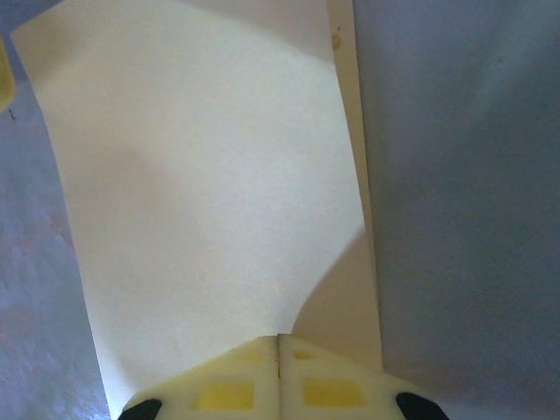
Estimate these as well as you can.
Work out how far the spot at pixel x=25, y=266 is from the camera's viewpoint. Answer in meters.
0.150 m, roughly.
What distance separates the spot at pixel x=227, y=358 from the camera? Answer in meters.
Looks like 0.079 m.
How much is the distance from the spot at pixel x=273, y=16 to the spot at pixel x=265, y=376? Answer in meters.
0.069 m
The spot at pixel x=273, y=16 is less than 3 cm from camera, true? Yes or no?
no
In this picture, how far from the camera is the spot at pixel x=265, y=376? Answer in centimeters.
7.1 cm, roughly.
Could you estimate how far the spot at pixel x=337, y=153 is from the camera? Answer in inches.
3.0 in from the camera.
